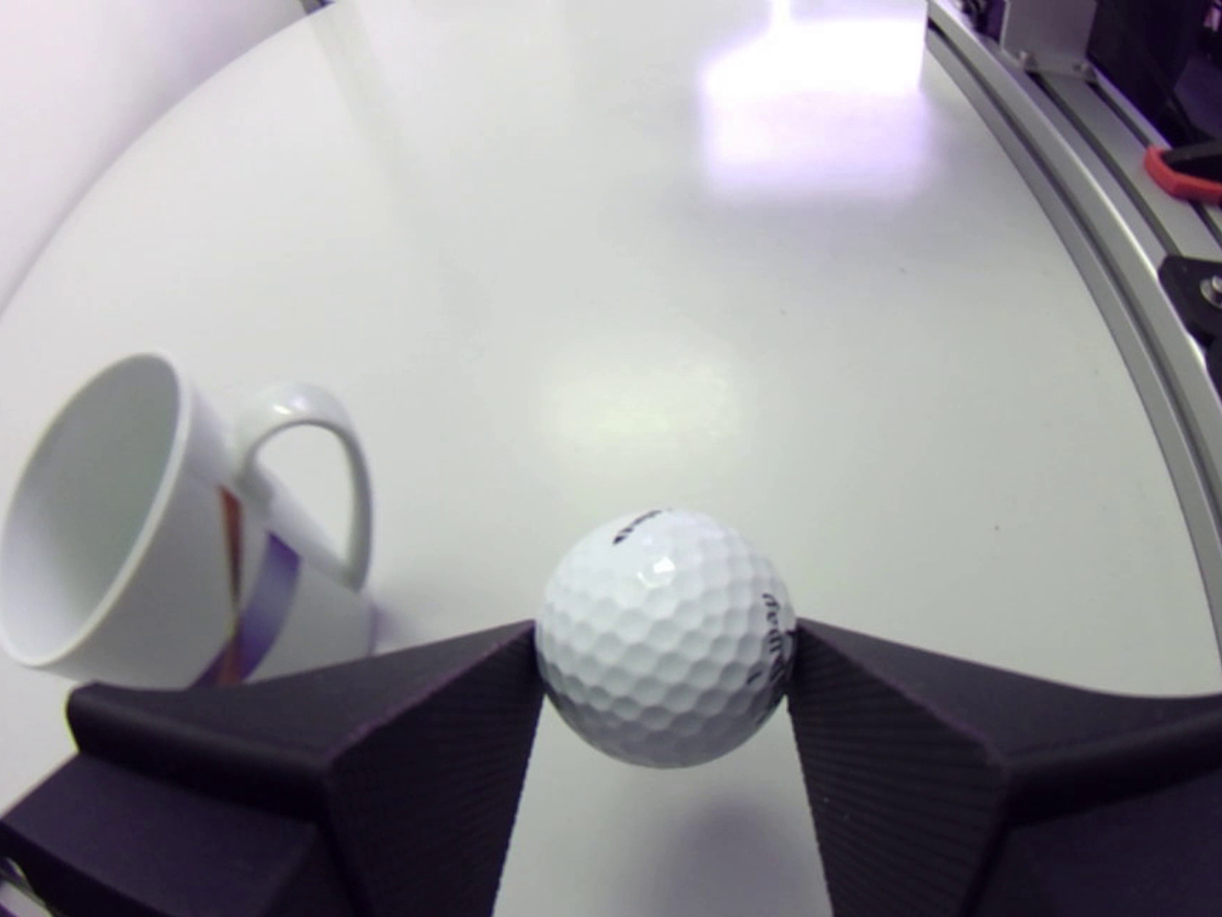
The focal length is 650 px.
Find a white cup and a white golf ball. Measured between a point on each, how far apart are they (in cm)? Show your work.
White cup: pixel (152, 528), depth ~ 9.2 cm
White golf ball: pixel (663, 639), depth ~ 11.3 cm
Gap across the image ~ 9.7 cm
Depth gap = 11.3 - 9.2 = 2.1 cm
Straight-line distance = sqrt(gap across the image**2 + depth gap**2) = sqrt(9.7**2 + 2.1**2) = 9.9 cm
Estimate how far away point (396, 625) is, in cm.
18.3
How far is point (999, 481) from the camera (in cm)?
18.4
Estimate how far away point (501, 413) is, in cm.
21.9
